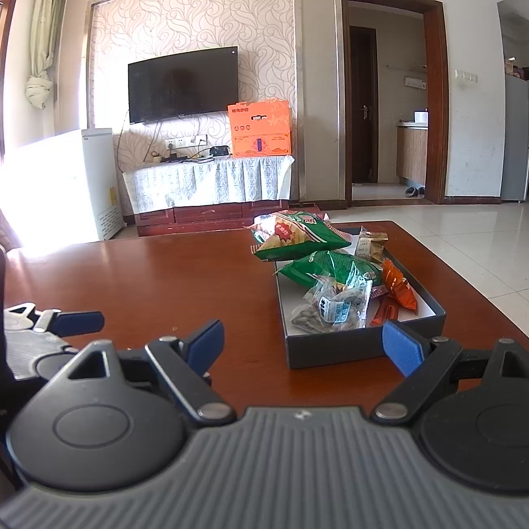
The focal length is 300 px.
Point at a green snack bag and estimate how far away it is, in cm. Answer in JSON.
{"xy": [347, 269], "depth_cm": 38.6}
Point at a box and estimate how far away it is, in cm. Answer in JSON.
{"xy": [259, 125], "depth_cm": 187.9}
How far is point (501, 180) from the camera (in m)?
2.843
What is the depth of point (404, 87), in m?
3.487
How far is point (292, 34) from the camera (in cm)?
202.7
